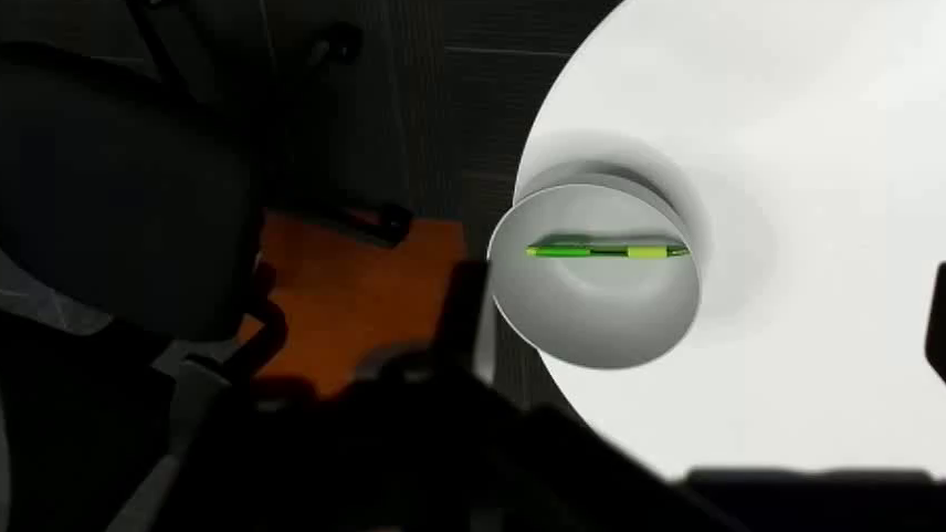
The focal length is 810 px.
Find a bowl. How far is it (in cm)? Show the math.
Position in the image: (601, 312)
Edges: (569, 180), (617, 367)
Apparent size = √((617 − 569)² + (367 − 180)²) = 193 px
Actual size ≈ 15.5 cm
Distance from the camera = focal length × actual size / apparent size = 810 × 15.5 / 193 = 65.1 cm
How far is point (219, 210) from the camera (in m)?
1.154
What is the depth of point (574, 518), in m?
0.081
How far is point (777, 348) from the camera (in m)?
0.687
